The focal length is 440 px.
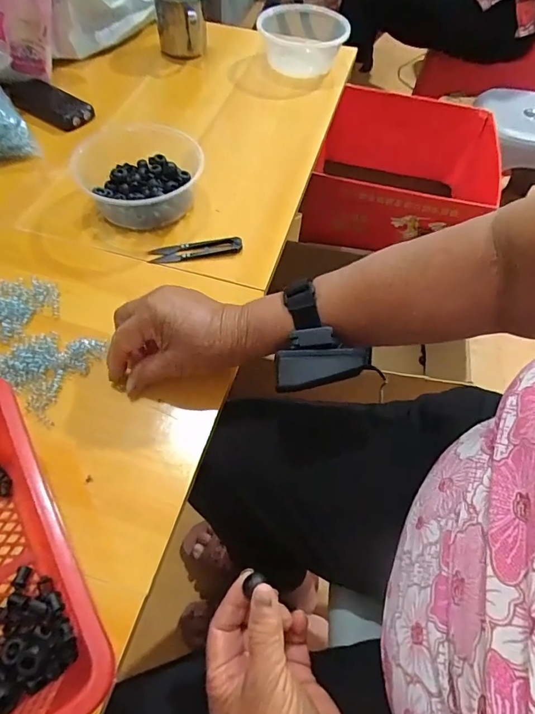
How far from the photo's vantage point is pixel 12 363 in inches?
15.59

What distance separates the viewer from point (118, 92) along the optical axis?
2.158 feet

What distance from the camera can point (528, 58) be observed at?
129.3 cm

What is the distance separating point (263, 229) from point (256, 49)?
30.9 centimetres

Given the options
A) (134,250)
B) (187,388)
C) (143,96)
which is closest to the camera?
(187,388)

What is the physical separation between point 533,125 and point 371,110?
0.419 meters

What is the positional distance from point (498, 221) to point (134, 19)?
2.376 ft

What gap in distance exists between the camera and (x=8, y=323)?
16.48 inches

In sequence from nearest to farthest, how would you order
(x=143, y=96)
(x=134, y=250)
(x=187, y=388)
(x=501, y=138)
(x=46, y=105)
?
(x=187, y=388)
(x=134, y=250)
(x=46, y=105)
(x=143, y=96)
(x=501, y=138)

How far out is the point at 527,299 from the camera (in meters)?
0.289

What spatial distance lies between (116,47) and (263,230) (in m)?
0.365

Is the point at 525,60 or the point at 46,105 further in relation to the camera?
the point at 525,60

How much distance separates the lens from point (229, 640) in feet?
1.014

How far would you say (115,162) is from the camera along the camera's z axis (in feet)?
1.728

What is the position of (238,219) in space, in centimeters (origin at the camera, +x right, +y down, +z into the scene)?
(-5.1, -23.8, 76.2)

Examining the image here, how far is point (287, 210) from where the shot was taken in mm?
772

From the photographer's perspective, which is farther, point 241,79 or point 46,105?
point 241,79

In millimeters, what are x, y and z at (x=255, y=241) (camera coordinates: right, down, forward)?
(-21, -206, 782)

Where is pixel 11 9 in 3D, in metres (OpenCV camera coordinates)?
(-0.325, -0.440, 0.558)

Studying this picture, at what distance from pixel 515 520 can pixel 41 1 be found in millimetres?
779

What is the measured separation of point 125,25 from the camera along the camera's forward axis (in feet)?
2.337

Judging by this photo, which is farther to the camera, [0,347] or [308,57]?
[308,57]

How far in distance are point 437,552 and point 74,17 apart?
0.825 m
